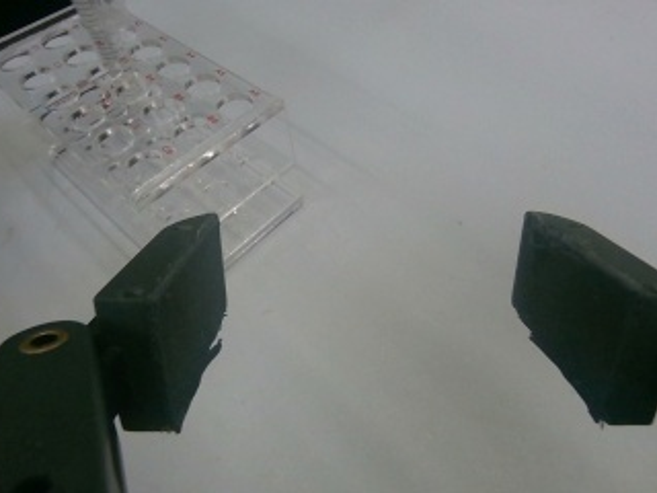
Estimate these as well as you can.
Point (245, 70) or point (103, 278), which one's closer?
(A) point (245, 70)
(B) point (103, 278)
(B)

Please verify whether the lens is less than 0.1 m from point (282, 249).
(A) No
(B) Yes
(A)

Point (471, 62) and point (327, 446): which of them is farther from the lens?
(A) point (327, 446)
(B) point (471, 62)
(B)

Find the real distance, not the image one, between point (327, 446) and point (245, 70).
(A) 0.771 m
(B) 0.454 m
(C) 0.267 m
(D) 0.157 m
(C)

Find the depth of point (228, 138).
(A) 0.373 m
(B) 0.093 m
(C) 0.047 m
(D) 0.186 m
(D)

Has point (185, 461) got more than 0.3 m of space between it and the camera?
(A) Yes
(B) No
(B)

